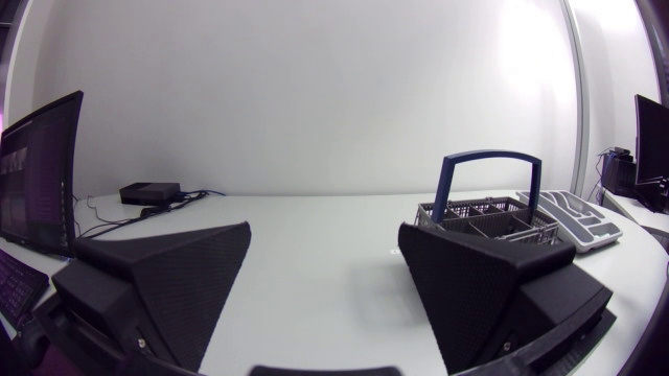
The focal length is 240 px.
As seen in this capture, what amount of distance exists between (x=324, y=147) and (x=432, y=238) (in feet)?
2.348

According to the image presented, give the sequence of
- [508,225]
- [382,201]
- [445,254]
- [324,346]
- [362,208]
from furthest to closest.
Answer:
1. [382,201]
2. [362,208]
3. [508,225]
4. [324,346]
5. [445,254]

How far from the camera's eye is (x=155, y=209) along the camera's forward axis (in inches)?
23.38

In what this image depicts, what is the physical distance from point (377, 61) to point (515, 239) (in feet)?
2.246

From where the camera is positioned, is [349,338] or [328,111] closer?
[349,338]

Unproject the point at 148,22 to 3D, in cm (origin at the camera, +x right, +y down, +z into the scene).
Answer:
(-75.0, -63.3, 65.0)

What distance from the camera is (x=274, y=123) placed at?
766 millimetres

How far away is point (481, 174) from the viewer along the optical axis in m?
0.815

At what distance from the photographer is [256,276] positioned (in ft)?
1.185

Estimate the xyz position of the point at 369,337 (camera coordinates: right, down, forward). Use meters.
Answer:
(0.054, 0.203, 0.232)

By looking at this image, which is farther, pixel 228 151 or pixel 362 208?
pixel 228 151

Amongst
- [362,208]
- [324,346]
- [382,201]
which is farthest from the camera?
[382,201]

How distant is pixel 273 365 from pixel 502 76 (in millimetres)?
1139

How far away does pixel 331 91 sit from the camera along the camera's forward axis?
746 millimetres

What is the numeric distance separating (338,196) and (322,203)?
78 mm

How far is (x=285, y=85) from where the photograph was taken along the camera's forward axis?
2.422ft

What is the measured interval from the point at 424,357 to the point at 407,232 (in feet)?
0.717

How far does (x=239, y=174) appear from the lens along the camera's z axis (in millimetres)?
801

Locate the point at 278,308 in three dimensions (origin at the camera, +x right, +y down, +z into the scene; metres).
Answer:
(-0.064, 0.194, 0.287)

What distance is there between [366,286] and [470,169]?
0.722m

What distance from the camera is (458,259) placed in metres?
0.061

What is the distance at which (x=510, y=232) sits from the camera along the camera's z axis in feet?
0.960
